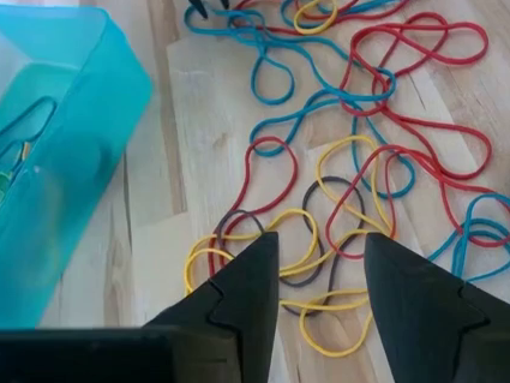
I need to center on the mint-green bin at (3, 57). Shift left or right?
left
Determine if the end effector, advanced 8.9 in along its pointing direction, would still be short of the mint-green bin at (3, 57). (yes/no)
yes
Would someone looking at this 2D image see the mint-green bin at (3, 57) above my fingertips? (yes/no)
yes
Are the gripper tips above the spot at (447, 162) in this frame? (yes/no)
no
